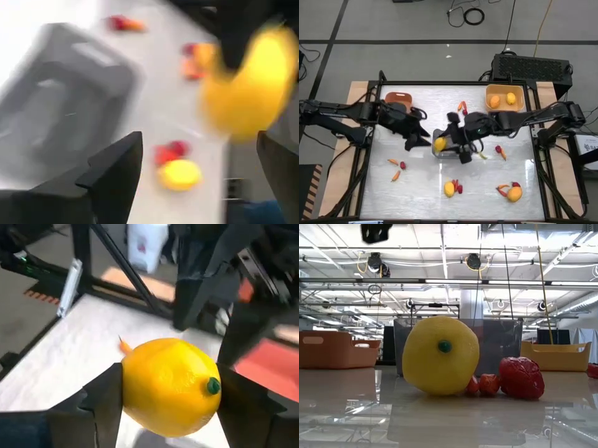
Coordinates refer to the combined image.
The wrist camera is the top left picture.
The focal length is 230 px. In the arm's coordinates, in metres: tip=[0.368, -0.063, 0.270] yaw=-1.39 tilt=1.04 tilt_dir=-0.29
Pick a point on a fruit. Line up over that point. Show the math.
Fruit: pixel (250, 82)
Going straight down, the gripper lands at: (60, 201)
Error right in the image ≈ 0.023 m
Error up in the image ≈ 0.036 m
Image right, in the arm's axes = (cos(yaw), sin(yaw)) = (cos(-1.39), sin(-1.39)) = (0.180, -0.984)
Image up, in the arm's axes = (-sin(yaw), cos(yaw)) = (0.984, 0.180)
Move = error right * image right + error up * image up = 0.023 * (0.180, -0.984) + 0.036 * (0.984, 0.180) = (0.040, -0.016) m
Goal = tip + move = (0.368, -0.063) + (0.040, -0.016) = (0.408, -0.079) m
Distance to move = sqrt(0.040^2 + (-0.016)^2) = 0.043 m
Lined up to begin with (within 0.02 m)? 0.043 >= 0.02, so no
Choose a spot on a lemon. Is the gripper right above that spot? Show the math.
Lemon: pixel (180, 176)
Going straight down, the gripper lands at: (60, 201)
Error right in the image ≈ 0.160 m
Error up in the image ≈ 0.047 m
Image right, in the arm's axes = (cos(yaw), sin(yaw)) = (cos(-1.39), sin(-1.39)) = (0.180, -0.984)
Image up, in the arm's axes = (-sin(yaw), cos(yaw)) = (0.984, 0.180)
Move = error right * image right + error up * image up = 0.160 * (0.180, -0.984) + 0.047 * (0.984, 0.180) = (0.075, -0.149) m
Goal = tip + move = (0.368, -0.063) + (0.075, -0.149) = (0.443, -0.212) m
Distance to move = sqrt(0.075^2 + (-0.149)^2) = 0.167 m
Lined up (within 0.02 m)? 0.167 >= 0.02, so no
